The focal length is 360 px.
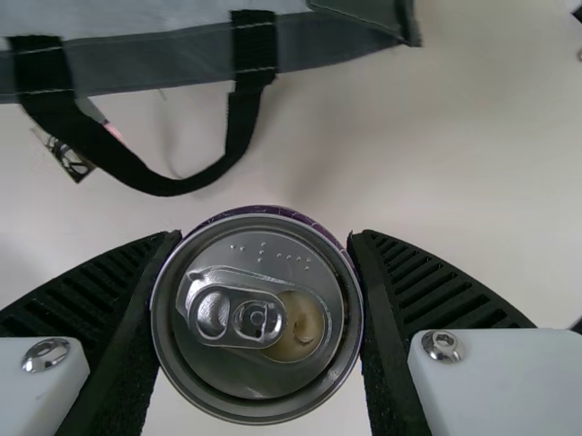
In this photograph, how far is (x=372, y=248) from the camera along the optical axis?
4.15 inches

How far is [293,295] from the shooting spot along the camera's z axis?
0.299 feet

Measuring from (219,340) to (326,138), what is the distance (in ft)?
0.844

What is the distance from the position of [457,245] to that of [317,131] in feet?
0.517

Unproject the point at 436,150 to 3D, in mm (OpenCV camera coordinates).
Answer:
(128, -59, 313)

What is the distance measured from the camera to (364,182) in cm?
31.4

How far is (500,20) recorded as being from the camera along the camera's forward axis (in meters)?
0.317

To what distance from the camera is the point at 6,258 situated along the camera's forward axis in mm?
321

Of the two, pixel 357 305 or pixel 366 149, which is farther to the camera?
pixel 366 149

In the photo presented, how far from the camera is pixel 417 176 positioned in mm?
312

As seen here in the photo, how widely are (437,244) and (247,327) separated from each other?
260mm

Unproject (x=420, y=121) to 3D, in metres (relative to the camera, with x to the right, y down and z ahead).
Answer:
(0.114, -0.085, 0.315)

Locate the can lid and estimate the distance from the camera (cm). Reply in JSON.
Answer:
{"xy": [256, 314], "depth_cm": 8.7}

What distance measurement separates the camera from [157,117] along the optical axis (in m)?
0.324

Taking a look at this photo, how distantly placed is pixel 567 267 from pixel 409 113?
190 mm

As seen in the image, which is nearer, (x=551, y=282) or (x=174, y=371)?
(x=174, y=371)

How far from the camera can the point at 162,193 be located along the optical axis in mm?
316
